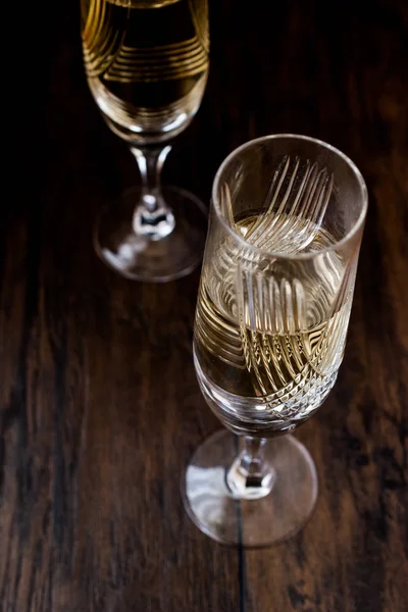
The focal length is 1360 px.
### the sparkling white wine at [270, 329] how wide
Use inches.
2.2 inches

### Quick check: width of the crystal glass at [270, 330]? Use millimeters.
57 millimeters

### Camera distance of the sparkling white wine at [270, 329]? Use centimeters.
49.6 centimeters

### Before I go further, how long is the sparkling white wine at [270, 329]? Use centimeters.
7.9 centimeters

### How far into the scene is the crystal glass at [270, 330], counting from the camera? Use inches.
19.5 inches

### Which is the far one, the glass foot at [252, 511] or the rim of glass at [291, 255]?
The glass foot

